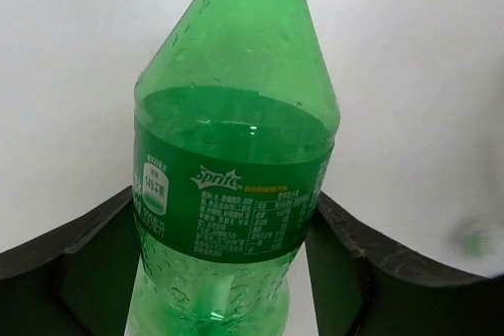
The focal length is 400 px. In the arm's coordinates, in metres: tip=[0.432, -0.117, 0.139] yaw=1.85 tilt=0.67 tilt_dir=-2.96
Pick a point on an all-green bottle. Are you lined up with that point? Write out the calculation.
All-green bottle: pixel (238, 115)
Where the gripper would land, going straight down: (224, 196)
Offset right in the image ~ 0.002 m
Offset up in the image ~ 0.038 m
Image right, in the arm's axes = (cos(yaw), sin(yaw)) = (cos(1.85), sin(1.85)) = (-0.276, 0.961)
Image up, in the arm's axes = (-sin(yaw), cos(yaw)) = (-0.961, -0.276)
Move = offset right * image right + offset up * image up = 0.002 * (-0.276, 0.961) + 0.038 * (-0.961, -0.276) = (-0.037, -0.009) m
Goal = tip + move = (0.432, -0.117) + (-0.037, -0.009) = (0.395, -0.126) m
Distance to move = sqrt((-0.037)**2 + (-0.009)**2) = 0.038 m
Lined up (within 0.02 m)? 0.038 >= 0.02, so no
